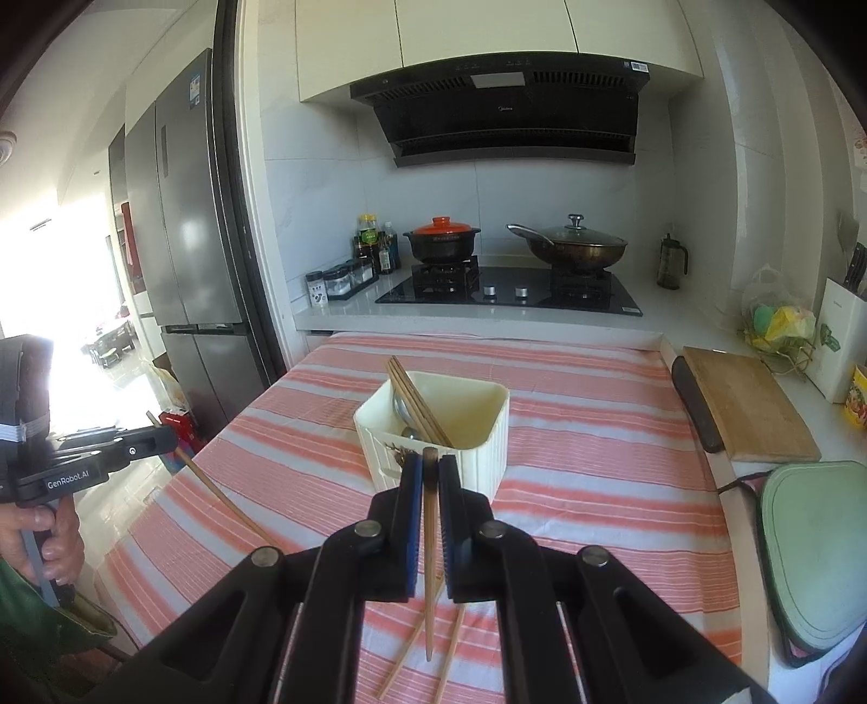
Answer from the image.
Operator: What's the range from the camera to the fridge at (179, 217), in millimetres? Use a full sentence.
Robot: From where the picture was taken, the fridge at (179, 217) is about 866mm away.
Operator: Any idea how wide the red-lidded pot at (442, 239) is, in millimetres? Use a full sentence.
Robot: The breadth of the red-lidded pot at (442, 239) is about 207mm.
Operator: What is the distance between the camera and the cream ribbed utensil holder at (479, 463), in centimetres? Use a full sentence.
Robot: From where the picture was taken, the cream ribbed utensil holder at (479, 463) is about 32.5cm away.
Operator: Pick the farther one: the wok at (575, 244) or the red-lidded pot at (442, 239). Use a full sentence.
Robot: For the wok at (575, 244) versus the red-lidded pot at (442, 239), the deeper object is the red-lidded pot.
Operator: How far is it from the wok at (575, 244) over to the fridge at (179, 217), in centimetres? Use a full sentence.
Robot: The fridge at (179, 217) lies at a distance from the wok at (575, 244) of about 132.1cm.
